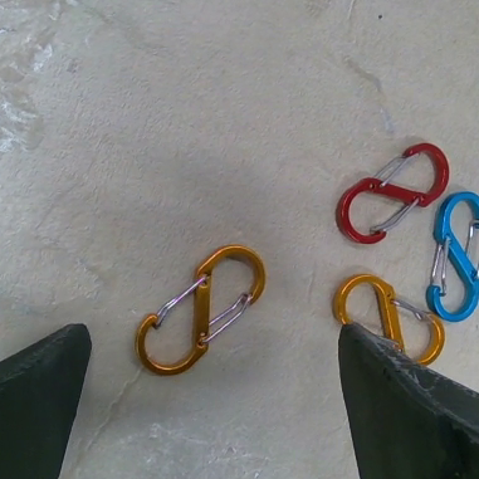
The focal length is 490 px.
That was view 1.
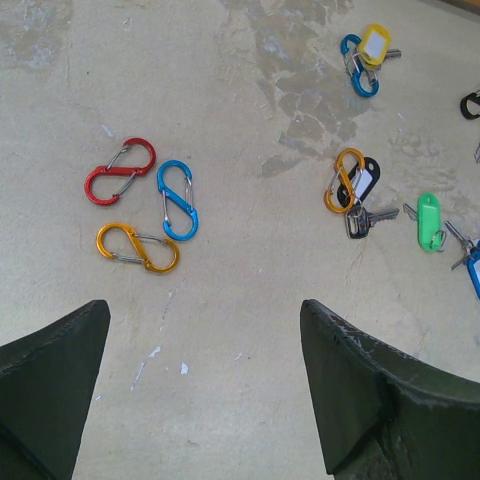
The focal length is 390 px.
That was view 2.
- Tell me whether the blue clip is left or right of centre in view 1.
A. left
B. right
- B
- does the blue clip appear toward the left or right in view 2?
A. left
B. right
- B
